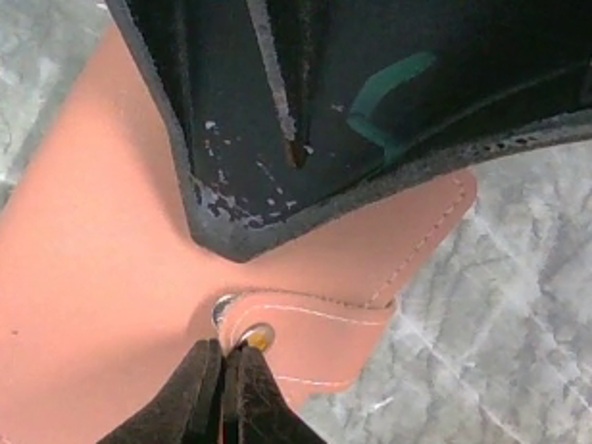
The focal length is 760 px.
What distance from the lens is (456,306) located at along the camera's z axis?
0.603 ft

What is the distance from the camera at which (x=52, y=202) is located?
144mm

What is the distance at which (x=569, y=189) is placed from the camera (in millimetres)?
180

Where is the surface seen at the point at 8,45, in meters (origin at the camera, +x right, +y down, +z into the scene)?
(-0.059, -0.036, 0.154)

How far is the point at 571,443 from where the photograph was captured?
0.653 ft

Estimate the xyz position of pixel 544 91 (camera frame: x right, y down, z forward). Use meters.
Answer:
(0.025, -0.013, 0.080)

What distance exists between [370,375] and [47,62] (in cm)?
10.4

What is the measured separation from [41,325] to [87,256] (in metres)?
0.017

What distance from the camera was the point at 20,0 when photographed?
0.501 ft

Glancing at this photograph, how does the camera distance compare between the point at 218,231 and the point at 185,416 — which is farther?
the point at 218,231

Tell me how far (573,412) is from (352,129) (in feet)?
0.421

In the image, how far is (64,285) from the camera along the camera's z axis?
14.5cm

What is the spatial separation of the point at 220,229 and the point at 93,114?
34 millimetres

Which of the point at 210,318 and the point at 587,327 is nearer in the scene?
the point at 210,318

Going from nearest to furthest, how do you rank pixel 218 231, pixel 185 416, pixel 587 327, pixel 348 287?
pixel 185 416 → pixel 218 231 → pixel 348 287 → pixel 587 327

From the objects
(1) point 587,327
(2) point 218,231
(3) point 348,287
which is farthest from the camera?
(1) point 587,327

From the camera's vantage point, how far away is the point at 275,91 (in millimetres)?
100

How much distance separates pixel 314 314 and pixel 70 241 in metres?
0.050

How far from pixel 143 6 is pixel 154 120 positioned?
0.137 ft

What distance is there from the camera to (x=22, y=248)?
145 mm

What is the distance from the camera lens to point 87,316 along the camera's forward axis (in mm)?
147

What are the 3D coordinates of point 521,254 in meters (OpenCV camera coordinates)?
(0.054, 0.008, 0.183)

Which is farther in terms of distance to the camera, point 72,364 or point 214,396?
point 72,364
